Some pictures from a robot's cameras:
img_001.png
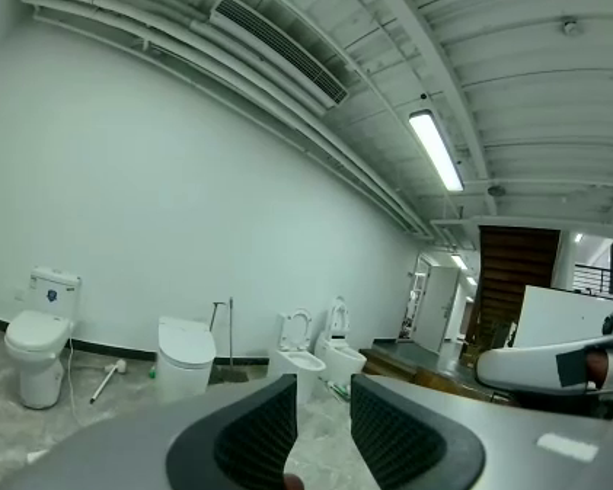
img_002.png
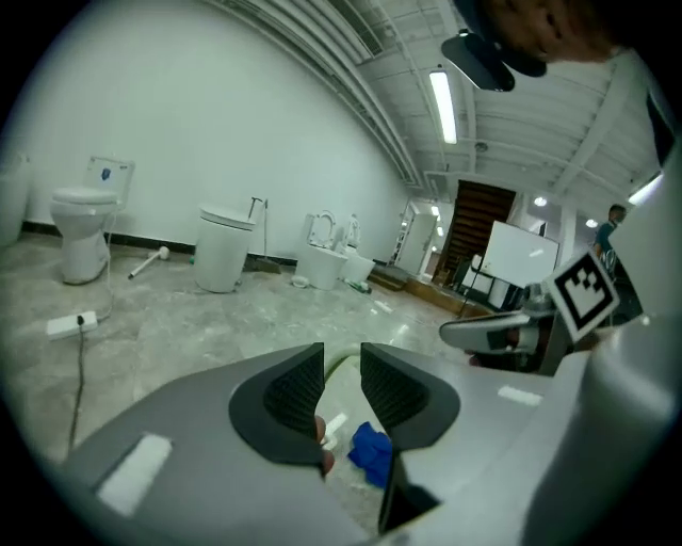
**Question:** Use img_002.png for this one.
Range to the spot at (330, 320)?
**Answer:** Maybe 96 centimeters.

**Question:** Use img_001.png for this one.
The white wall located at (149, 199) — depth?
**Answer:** Maybe 159 centimeters.

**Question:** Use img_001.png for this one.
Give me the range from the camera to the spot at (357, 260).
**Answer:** Maybe 297 centimeters.

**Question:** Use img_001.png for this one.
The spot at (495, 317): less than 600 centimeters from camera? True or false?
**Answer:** true

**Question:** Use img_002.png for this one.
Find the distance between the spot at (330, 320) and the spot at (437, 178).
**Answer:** Around 377 centimeters, point to point.

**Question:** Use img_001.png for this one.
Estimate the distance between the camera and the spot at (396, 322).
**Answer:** About 357 centimeters.

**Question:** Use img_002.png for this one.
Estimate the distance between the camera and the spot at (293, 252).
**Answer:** Around 193 centimeters.

